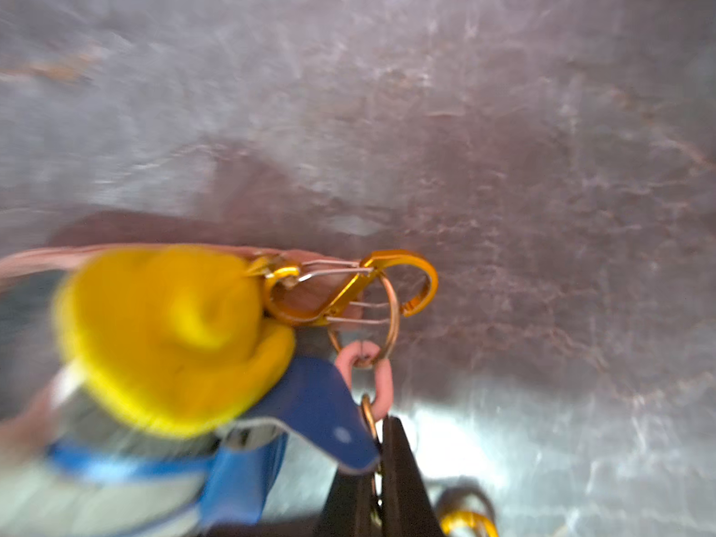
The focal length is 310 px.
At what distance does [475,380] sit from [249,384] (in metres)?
0.076

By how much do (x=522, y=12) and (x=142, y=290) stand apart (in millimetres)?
131

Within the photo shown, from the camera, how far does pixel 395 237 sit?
0.108m

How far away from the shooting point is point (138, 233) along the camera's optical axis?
128mm

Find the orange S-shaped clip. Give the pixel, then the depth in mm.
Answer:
[347, 294], 104 mm

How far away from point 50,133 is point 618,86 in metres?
0.211

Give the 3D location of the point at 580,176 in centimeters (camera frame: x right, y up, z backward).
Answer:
(7.2, 2.7, -9.4)

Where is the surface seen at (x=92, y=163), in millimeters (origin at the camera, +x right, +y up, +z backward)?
(-107, 40, -129)

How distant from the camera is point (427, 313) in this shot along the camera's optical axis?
108mm

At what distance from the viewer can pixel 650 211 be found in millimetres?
91

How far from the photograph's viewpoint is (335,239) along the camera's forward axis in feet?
0.368

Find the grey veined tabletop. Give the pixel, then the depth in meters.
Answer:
(556, 160), 0.095 meters

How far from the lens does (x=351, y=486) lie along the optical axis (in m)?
0.069

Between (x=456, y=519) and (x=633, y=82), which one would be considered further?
(x=456, y=519)

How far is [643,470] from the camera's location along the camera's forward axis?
0.327 ft

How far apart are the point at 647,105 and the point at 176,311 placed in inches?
5.63

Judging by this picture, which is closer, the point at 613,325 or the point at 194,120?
the point at 613,325

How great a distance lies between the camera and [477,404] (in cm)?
10.8
